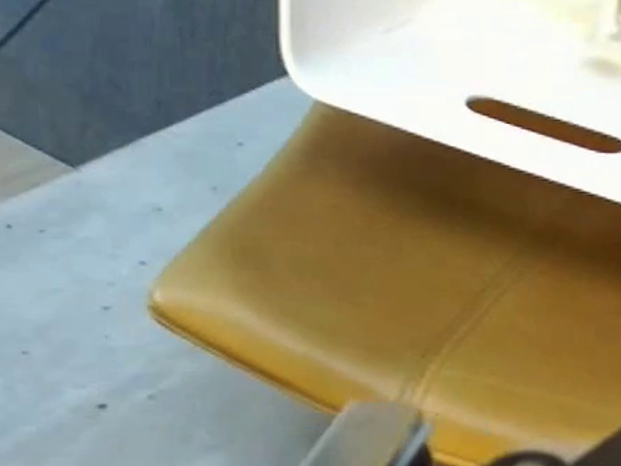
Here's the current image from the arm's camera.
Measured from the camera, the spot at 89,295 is 0.82 meters away.
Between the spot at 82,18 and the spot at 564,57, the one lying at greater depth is the spot at 82,18.
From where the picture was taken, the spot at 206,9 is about 1.86 meters away.
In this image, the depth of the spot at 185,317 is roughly 0.60 meters.
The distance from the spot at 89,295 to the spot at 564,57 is 0.40 meters.
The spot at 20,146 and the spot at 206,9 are 0.60 meters apart.
